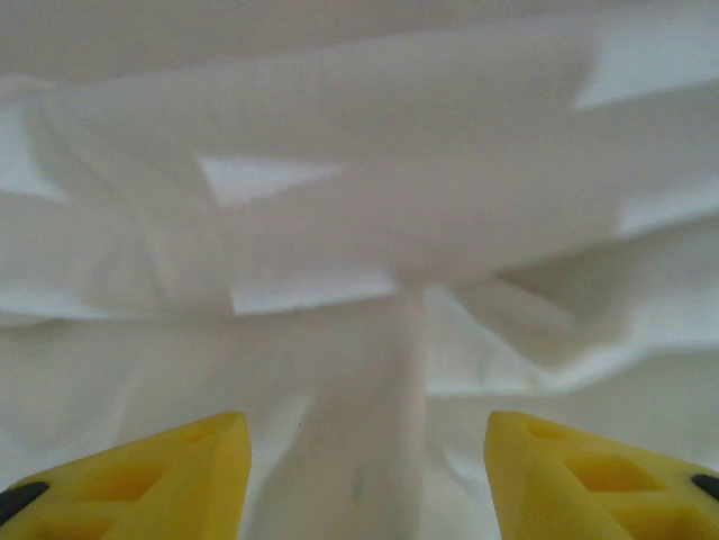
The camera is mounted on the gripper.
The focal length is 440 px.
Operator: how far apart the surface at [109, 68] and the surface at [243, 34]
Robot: 0.08 meters.
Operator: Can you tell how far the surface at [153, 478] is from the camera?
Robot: 0.07 meters.
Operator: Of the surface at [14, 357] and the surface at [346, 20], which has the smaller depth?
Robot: The surface at [14, 357].
